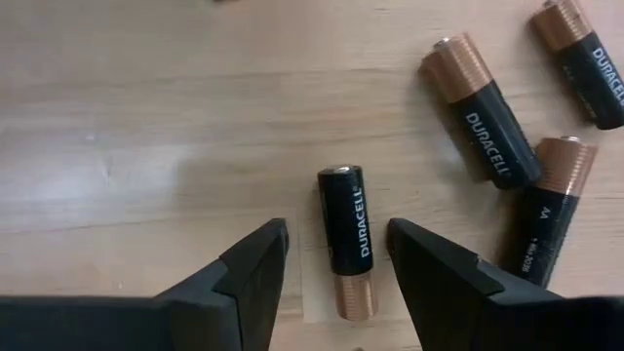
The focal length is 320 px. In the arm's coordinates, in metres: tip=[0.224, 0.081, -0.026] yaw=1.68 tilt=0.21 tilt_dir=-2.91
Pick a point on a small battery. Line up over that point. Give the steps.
Small battery: at (341, 180)
Going straight down, the gripper lands at: (343, 233)
Offset right in the picture ≈ -0.002 m
Offset up in the picture ≈ 0.021 m
Picture right, in the arm's axes = (cos(yaw), sin(yaw)) = (cos(1.68), sin(1.68)) = (-0.109, 0.994)
Picture up, in the arm's axes = (-sin(yaw), cos(yaw)) = (-0.994, -0.109)
Move = offset right · picture right + offset up · picture up = -0.002 · (-0.109, 0.994) + 0.021 · (-0.994, -0.109) = (-0.021, -0.004) m
New position = tip + move = (0.224, 0.081) + (-0.021, -0.004) = (0.203, 0.077) m
Distance to move = √((-0.021)² + (-0.004)²) = 0.021 m
Lined up before moving (within 0.02 m)? 0.021 ≥ 0.02, so no
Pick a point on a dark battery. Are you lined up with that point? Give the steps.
Dark battery: at (549, 200)
Going straight down, the gripper lands at: (343, 233)
Offset right in the picture ≈ 0.058 m
Offset up in the picture ≈ 0.016 m
Picture right, in the arm's axes = (cos(yaw), sin(yaw)) = (cos(1.68), sin(1.68)) = (-0.109, 0.994)
Picture up, in the arm's axes = (-sin(yaw), cos(yaw)) = (-0.994, -0.109)
Move = offset right · picture right + offset up · picture up = 0.058 · (-0.109, 0.994) + 0.016 · (-0.994, -0.109) = (-0.022, 0.056) m
New position = tip + move = (0.224, 0.081) + (-0.022, 0.056) = (0.202, 0.137) m
Distance to move = √((-0.022)² + 0.056²) = 0.060 m
Lined up (within 0.02 m)? 0.060 ≥ 0.02, so no
